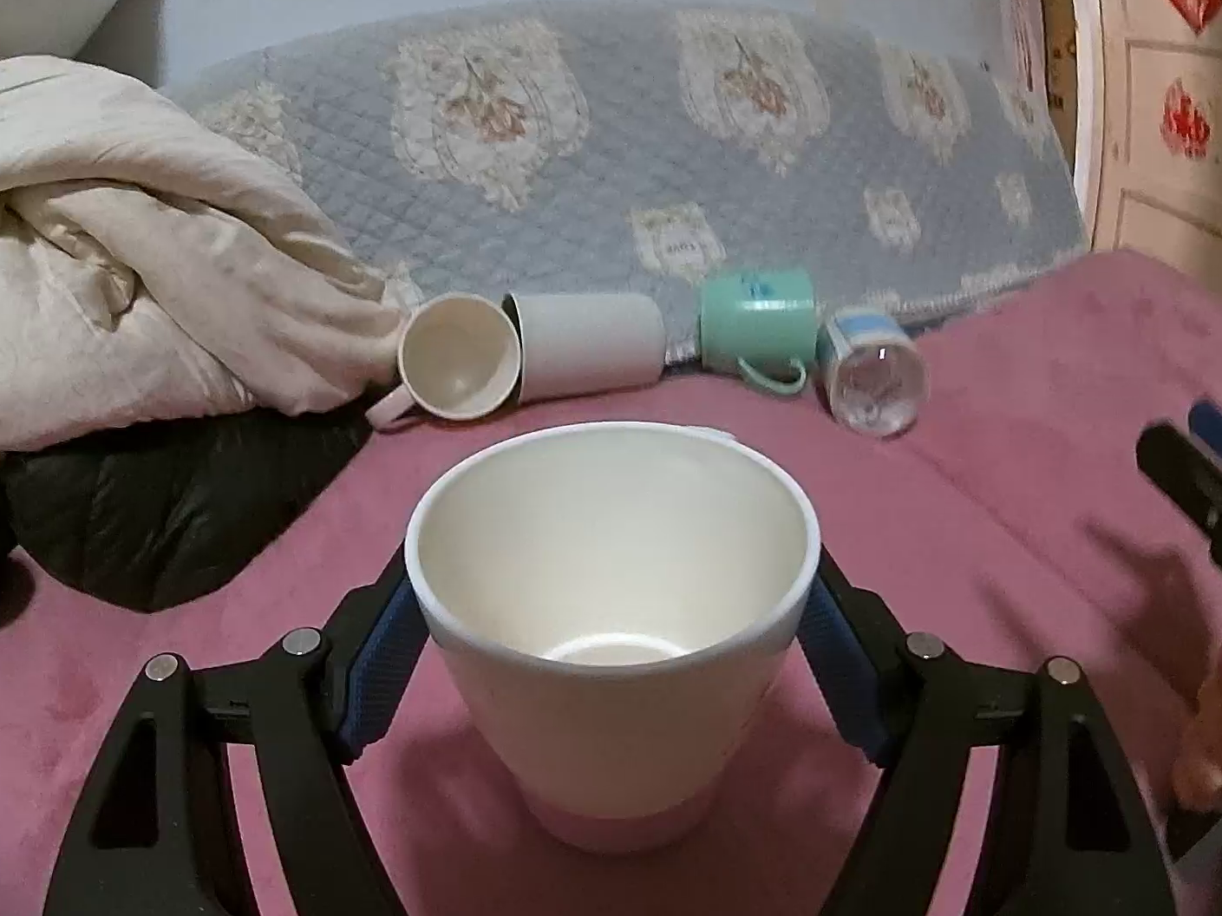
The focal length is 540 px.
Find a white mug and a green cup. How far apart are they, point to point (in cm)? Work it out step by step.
White mug: at (594, 341), depth ≈ 36.6 cm
Green cup: at (758, 321), depth ≈ 38.8 cm
Difference in the image plane ≈ 12.3 cm
Depth difference = 38.8 − 36.6 = 2.2 cm
Straight-line distance = √(difference in the image plane² + depth difference²) = √(12.3² + 2.2²) = 12.5 cm
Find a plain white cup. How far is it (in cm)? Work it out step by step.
Location: (460, 349)
Edges: (397, 348), (506, 396)
Size in pixels = √((506 − 397)² + (396 − 348)²) = 119 px
True size ≈ 7.9 cm
Depth = focal length × true size ÷ size in pixels = 540 × 7.9 ÷ 119 = 35.8 cm
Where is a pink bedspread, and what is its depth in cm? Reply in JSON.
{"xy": [1009, 528], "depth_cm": 25.7}
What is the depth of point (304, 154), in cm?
41.8
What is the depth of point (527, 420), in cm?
35.7
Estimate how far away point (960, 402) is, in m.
0.36
